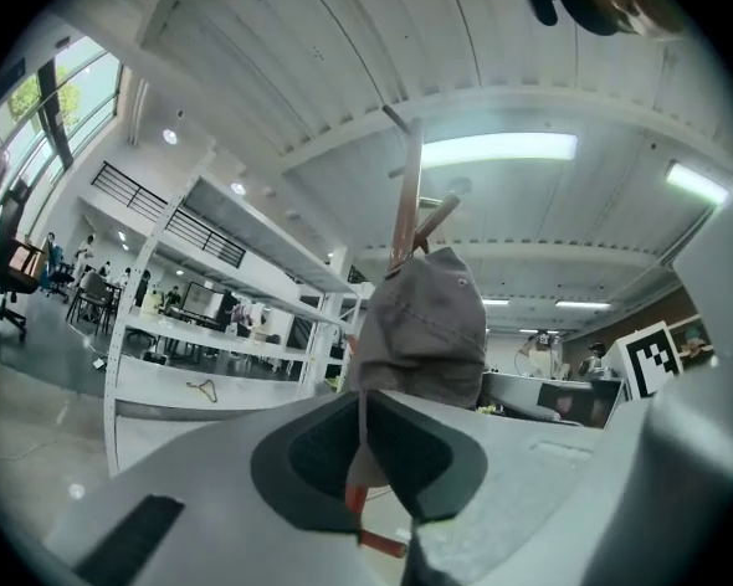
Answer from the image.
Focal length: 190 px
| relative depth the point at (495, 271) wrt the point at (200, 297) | 0.6 m. |
